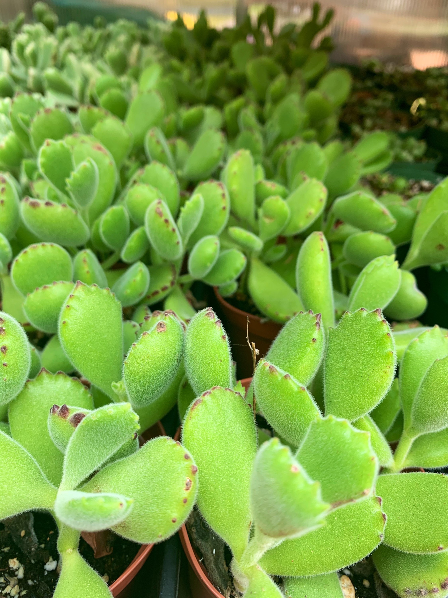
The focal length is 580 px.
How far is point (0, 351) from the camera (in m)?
0.21
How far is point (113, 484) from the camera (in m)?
0.20
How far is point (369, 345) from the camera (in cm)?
21.4
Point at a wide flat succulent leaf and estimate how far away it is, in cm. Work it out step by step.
Location: (223, 461)
Endpoints: (214, 389), (236, 558)
Apparent size = √((236 - 214)² + (558 - 389)²) = 170 px
Physical size ≈ 6.0 cm
Distance = focal length × physical size / apparent size = 580 × 6.0 / 170 = 20.5 cm
